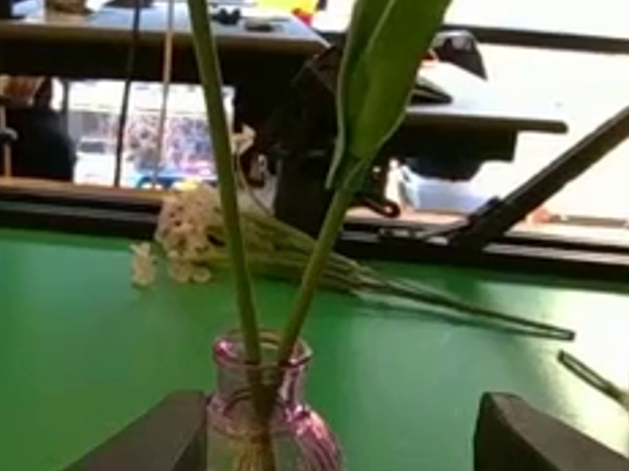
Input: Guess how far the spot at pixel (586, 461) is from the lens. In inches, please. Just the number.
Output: 3.4
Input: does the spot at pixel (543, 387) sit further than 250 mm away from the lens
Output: yes
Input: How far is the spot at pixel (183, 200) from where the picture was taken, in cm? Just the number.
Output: 73.1
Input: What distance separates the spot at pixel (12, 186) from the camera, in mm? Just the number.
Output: 833
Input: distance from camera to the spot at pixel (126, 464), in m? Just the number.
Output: 0.081
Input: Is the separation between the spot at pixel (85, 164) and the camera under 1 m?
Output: no
